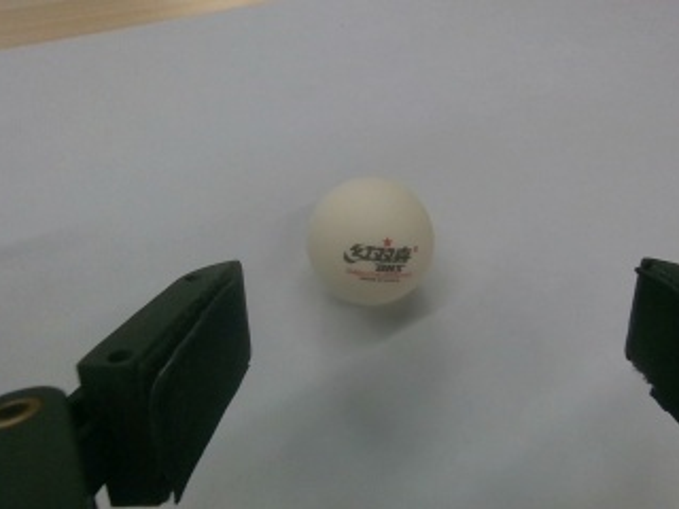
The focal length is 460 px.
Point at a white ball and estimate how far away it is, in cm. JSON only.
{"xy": [368, 227], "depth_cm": 12.8}
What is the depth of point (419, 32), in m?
0.248
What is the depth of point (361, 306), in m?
0.156
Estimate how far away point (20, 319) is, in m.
0.144
